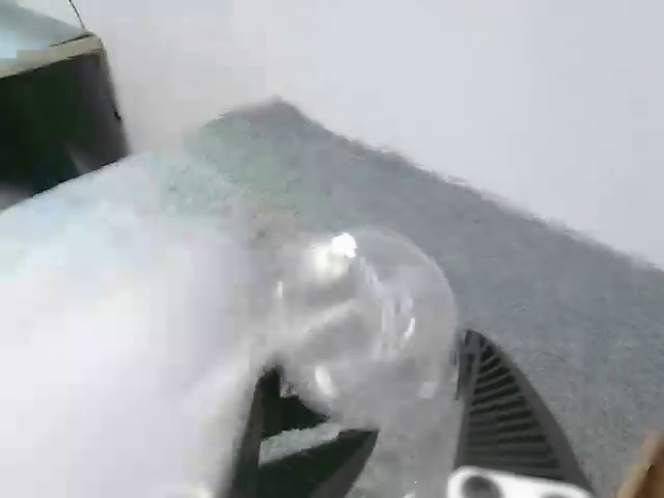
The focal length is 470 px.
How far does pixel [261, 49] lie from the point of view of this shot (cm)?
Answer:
67.1 cm
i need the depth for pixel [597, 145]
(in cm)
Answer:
42.3 cm
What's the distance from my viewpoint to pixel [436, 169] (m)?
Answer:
0.563 m
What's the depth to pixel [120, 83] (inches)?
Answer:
42.1 in
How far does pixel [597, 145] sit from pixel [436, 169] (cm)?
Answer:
18.2 cm
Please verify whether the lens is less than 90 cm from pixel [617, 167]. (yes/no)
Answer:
yes
